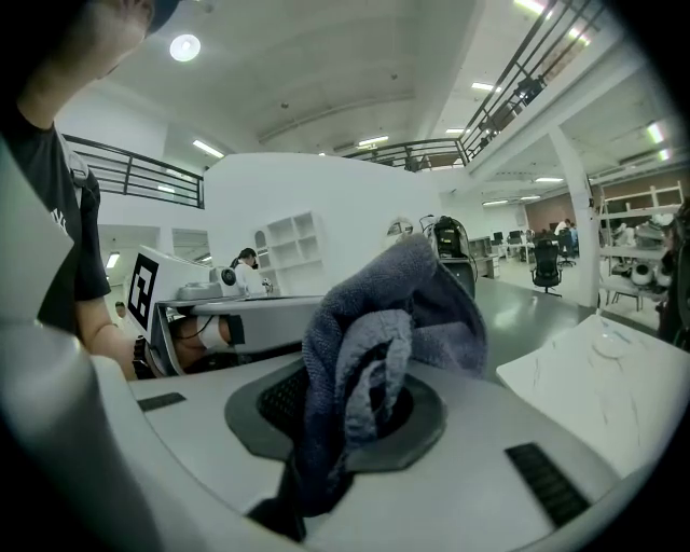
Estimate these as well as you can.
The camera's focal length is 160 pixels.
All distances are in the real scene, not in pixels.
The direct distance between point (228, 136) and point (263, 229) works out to 4.07 metres.
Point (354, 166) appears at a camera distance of 2.01 metres.
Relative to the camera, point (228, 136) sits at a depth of 3.23 metres.
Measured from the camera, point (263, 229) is 2.08 metres away.
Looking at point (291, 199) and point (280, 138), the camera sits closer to point (291, 199).
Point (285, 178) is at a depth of 2.14 metres.
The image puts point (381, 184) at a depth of 1.99 metres.
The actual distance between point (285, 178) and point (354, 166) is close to 1.01 metres.
